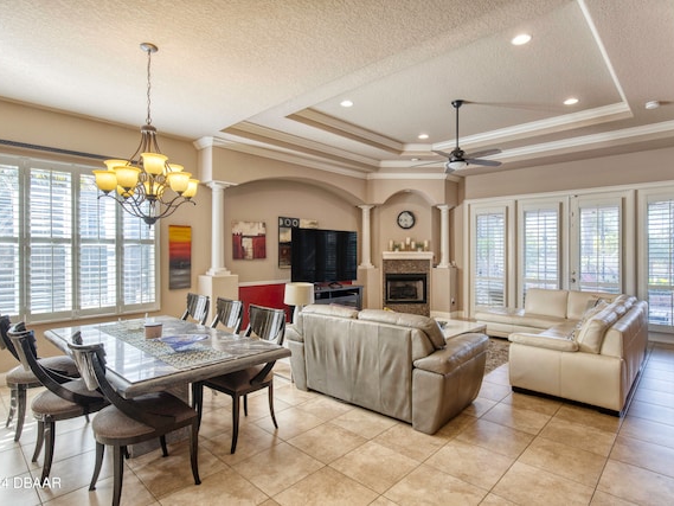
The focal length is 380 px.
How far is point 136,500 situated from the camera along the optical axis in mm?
2253

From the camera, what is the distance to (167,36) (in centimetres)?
285

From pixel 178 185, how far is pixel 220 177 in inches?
92.8

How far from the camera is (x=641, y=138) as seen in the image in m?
5.26

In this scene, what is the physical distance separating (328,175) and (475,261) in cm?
345

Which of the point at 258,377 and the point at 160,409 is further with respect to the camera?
the point at 258,377

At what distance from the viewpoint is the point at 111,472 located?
2549 millimetres

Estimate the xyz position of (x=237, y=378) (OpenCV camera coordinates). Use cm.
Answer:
(-77, 97, 298)

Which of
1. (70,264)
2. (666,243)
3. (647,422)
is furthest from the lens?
(666,243)

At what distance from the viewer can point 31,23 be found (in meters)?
2.69

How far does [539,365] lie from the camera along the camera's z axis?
12.2ft

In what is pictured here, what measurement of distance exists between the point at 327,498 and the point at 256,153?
15.7 feet

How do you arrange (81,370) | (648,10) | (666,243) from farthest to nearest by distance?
(666,243) > (648,10) > (81,370)

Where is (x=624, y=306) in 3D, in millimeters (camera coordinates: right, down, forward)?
(3259, 602, 4277)

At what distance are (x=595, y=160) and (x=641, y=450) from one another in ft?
16.9

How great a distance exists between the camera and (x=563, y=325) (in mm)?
5099

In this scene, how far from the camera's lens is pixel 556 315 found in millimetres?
5838

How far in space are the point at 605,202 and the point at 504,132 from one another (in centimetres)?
216

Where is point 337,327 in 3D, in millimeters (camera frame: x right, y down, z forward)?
(2, 684, 3522)

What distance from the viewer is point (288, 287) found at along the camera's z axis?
449 centimetres

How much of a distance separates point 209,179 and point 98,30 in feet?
8.90

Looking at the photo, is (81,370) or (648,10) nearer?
(81,370)
